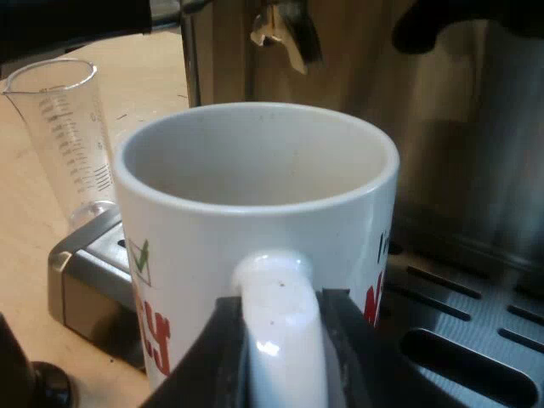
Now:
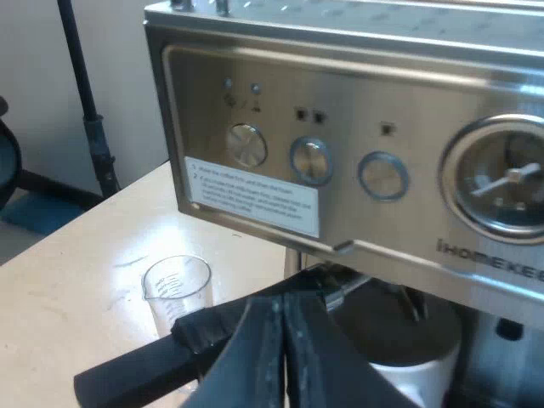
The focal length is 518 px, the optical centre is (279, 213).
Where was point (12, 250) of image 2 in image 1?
hidden
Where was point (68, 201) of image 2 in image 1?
hidden
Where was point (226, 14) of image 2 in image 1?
out of view
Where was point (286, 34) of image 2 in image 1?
out of view
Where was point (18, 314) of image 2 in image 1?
out of view
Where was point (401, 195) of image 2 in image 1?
out of view
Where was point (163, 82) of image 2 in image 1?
out of view
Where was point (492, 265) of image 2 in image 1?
out of view
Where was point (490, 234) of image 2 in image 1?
out of view
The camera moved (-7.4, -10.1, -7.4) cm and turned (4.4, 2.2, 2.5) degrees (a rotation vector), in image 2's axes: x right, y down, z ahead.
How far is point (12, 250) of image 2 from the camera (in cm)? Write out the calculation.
In image 1: hidden, so can't triangulate
Depth by eye ≈ 183.2 cm
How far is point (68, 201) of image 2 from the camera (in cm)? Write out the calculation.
In image 1: hidden, so can't triangulate
Depth by eye ≈ 206.4 cm
